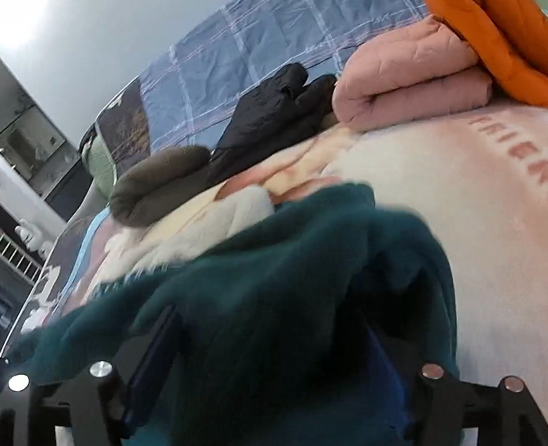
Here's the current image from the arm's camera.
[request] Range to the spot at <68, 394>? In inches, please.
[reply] It's 2.3 inches away.
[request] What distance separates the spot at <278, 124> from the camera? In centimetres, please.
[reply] 49.3 centimetres.
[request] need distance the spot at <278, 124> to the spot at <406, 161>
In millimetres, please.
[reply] Close to 262 millimetres.
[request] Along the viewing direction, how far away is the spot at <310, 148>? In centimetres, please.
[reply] 42.8 centimetres.
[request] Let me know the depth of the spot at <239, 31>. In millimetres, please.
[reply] It's about 1002 millimetres away.
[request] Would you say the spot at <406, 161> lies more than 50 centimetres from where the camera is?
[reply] No
